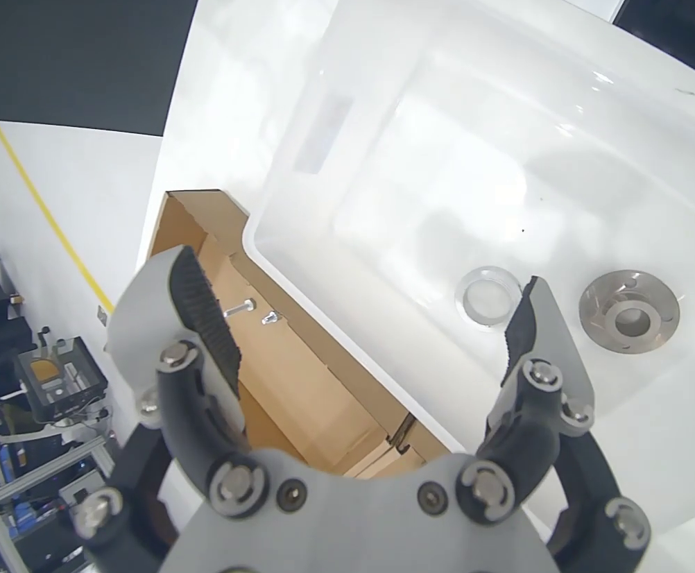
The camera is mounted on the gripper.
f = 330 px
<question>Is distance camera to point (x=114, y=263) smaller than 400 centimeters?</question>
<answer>yes</answer>
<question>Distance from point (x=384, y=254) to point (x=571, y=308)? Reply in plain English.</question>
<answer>14.9 centimeters or so.</answer>
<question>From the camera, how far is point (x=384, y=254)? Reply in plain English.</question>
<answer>Somewhere near 29.5 centimeters.</answer>
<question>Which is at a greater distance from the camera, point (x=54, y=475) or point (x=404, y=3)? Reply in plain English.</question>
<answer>I think point (x=54, y=475).</answer>
